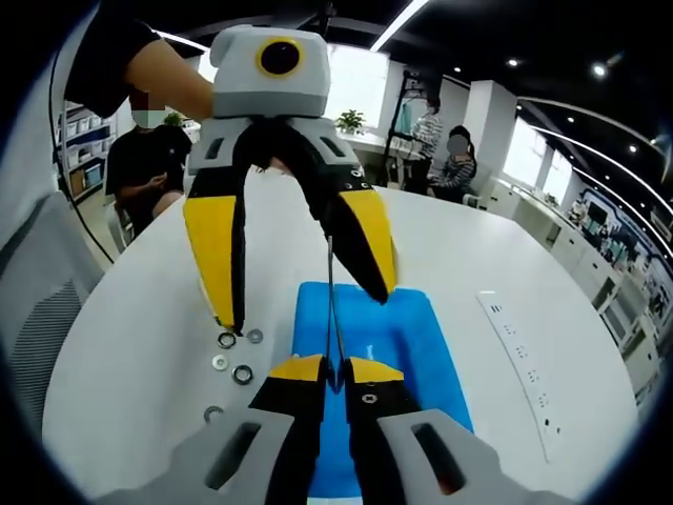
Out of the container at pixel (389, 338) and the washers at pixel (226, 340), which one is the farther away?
The container
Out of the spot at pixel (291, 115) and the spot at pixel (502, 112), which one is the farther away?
The spot at pixel (502, 112)
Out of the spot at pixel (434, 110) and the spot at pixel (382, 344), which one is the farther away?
The spot at pixel (434, 110)
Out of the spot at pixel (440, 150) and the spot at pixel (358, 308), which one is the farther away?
The spot at pixel (440, 150)
